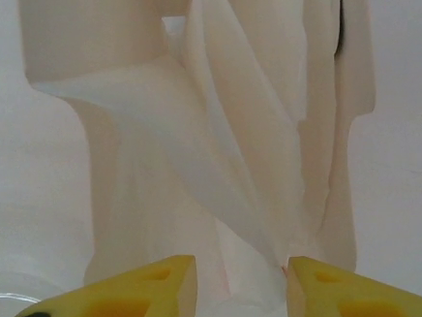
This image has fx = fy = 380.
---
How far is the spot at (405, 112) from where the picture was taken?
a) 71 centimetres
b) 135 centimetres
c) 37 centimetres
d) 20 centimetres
d)

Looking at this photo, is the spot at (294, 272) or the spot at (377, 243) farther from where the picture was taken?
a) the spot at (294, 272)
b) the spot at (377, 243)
b)

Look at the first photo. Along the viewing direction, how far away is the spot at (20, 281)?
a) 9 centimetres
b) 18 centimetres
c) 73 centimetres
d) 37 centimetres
b)

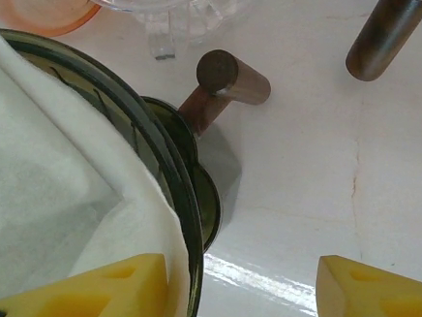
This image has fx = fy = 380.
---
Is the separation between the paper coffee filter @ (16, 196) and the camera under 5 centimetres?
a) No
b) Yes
a)

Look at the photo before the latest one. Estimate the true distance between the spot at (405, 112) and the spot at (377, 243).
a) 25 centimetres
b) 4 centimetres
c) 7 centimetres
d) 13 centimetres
c)

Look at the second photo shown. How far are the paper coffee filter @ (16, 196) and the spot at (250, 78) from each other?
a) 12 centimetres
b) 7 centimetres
a)

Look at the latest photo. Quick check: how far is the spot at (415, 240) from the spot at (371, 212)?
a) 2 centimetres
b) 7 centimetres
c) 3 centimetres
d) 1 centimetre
c)

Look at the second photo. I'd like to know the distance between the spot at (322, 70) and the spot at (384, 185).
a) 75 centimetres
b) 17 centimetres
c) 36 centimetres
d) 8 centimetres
d)

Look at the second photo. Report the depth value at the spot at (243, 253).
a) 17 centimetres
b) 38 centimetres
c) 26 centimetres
c)

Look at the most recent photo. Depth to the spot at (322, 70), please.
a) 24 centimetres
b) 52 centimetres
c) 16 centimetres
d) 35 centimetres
a)

